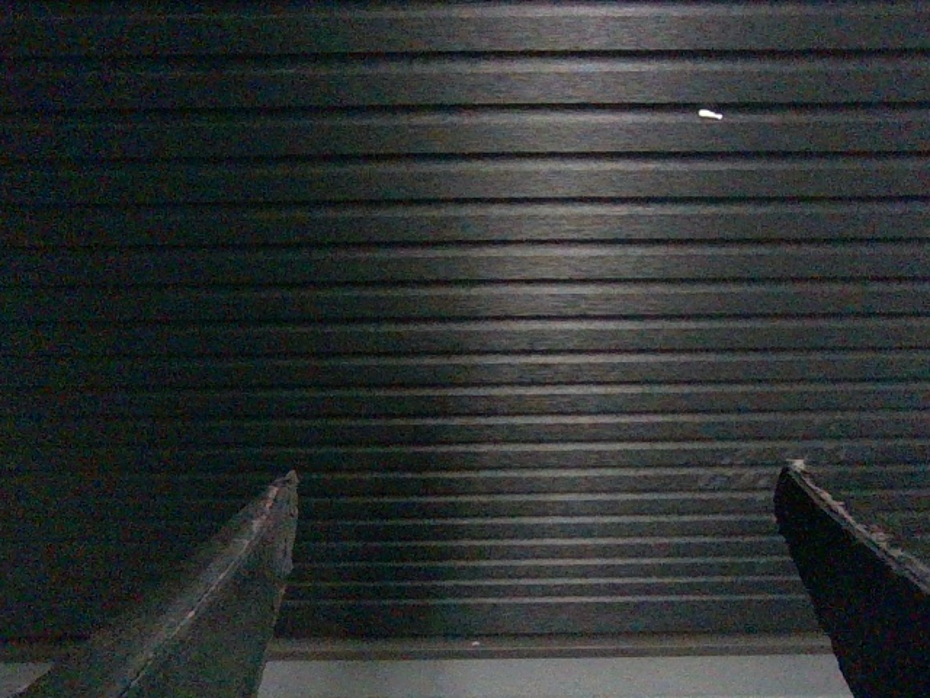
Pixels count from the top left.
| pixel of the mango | not in the image |
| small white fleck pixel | (709, 114) |
